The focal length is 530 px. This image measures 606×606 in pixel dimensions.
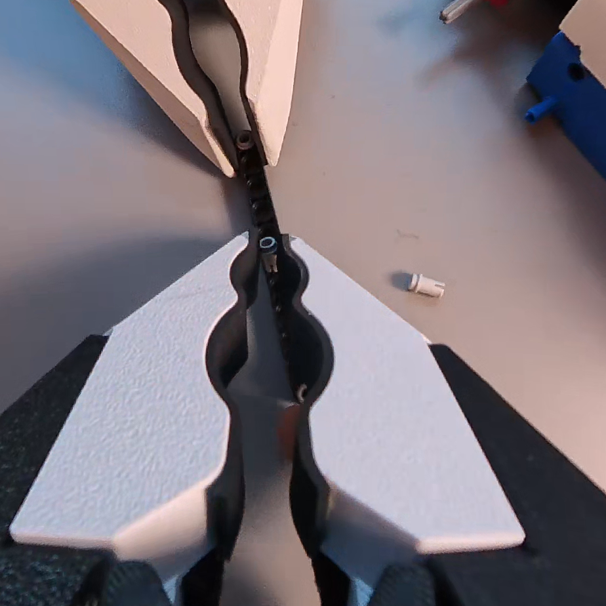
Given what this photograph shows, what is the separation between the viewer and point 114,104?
0.580 feet

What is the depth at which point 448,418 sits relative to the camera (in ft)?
0.269

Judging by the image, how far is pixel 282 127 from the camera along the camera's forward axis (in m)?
0.157

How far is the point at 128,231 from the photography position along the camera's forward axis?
168 millimetres

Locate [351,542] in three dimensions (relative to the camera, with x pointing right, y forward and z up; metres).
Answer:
(0.006, 0.072, -0.032)

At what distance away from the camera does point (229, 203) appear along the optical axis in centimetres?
17.0

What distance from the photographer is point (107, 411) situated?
0.080 meters

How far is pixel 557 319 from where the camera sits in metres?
0.161

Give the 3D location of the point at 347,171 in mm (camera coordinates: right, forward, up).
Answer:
(13, 171, 43)

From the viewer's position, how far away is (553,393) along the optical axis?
157 millimetres

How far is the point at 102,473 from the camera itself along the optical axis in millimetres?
70

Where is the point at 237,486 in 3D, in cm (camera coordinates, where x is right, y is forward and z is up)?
(-1.0, 7.5, -2.6)
